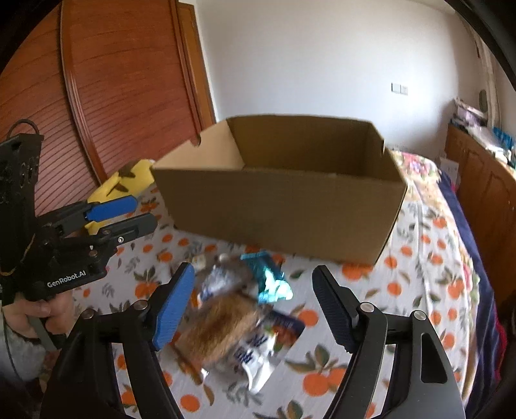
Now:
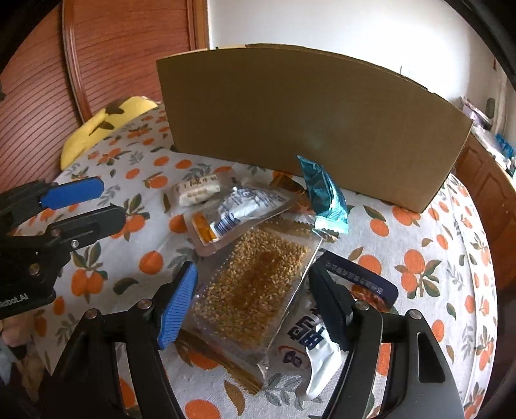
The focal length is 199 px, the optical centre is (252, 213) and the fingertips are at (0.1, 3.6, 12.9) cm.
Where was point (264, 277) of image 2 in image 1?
[220, 327]
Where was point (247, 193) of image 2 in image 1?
[220, 272]
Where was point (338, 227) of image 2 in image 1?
[273, 300]
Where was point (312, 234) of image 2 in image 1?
[254, 305]
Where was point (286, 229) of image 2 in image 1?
[239, 301]
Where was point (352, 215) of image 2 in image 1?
[301, 279]
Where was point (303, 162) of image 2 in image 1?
[247, 259]
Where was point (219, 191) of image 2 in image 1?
[204, 269]
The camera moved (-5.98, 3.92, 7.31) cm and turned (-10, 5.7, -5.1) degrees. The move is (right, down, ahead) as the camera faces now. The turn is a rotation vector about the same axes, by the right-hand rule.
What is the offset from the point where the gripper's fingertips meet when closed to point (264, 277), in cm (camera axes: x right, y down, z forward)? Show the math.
Match in image 1: (220, 327)
Lens distortion: too large to triangulate
Depth ≈ 10.1 cm
Right of the camera ≈ 0.6 cm
Down from the camera ≈ 3.4 cm
Offset = (right, down, depth) - fingertips = (0.6, 3.4, 10.1) - (0.1, 3.6, 12.9) = (0.5, -0.2, -2.8) cm
If I closed now, would that point be between the fingertips? maybe
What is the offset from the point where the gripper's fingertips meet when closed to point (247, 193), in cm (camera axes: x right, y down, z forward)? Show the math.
Match in image 1: (220, 272)
Lens distortion: small
Corrected for the turn = (220, 272) rotated by (10, -5.7, 5.1) degrees = (197, 233)
Shift in x = 197 - 247 = -50 px
Pixels from centre = 197 - 252 = -55 px
Depth = (focal length * move right - pixels from centre * move ahead) / shift = (199 * (-5.98) - (-55) * 7.31) / (-50) = (-1190.02 - (-402.05)) / (-50) = -787.97 / (-50) = 15.8 cm
Right of the camera = (x - centre x) * depth / focal length = (247 - 252) * 15.8 / 199 = -0.4 cm
Down from the camera = (y - centre y) * depth / focal length = (193 - 213) * 15.8 / 199 = -1.6 cm
Offset = (right, down, depth) - fingertips = (-0.4, -1.6, 15.8) - (0.1, 3.6, 12.9) = (-0.5, -5.2, 2.9) cm
If I closed now, would that point be between the fingertips? no
